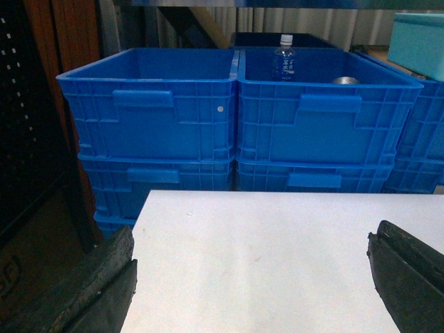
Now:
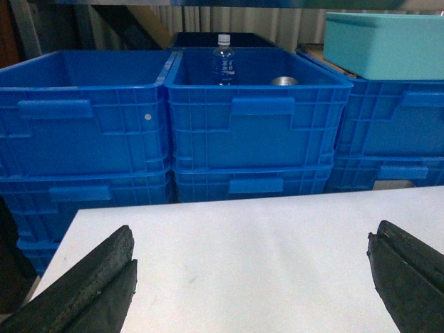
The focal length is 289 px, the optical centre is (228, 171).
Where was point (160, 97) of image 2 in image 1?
[232, 91]
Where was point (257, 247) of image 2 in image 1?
[317, 236]
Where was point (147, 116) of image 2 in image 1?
[219, 108]
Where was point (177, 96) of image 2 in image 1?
[248, 91]
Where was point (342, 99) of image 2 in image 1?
[410, 100]
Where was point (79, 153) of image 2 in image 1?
[156, 139]
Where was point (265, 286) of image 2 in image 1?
[326, 272]
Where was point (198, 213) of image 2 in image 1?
[259, 201]
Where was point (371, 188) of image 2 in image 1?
[432, 192]
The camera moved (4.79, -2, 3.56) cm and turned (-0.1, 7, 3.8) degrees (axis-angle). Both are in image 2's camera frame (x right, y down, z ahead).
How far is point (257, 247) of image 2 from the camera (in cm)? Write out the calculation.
Same point in image 1: (317, 236)
Lens distortion: small
With the camera's turn undone = (317, 236) rotated by (0.1, -7, -3.8) degrees = (283, 229)
Shift in x = 283 − 257 = 26 px
Pixels from centre = 283 − 228 = 55 px
Depth = (focal length × move right − pixels from centre × move ahead) / shift = (289 × 4.79 − 55 × 3.56) / 26 = (1384.31 − 195.8) / 26 = 1188.51 / 26 = 45.7 cm
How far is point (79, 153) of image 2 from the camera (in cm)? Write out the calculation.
Same point in image 1: (156, 139)
Lens distortion: small
With the camera's turn undone = (156, 139) rotated by (0.1, -7, -3.8) degrees = (115, 143)
Shift in x = 115 − 79 = 36 px
Pixels from centre = 115 − 228 = -113 px
Depth = (focal length × move right − pixels from centre × move ahead) / shift = (289 × 4.79 − (-113) × 3.56) / 36 = (1384.31 − (-402.28)) / 36 = 1786.59 / 36 = 49.6 cm
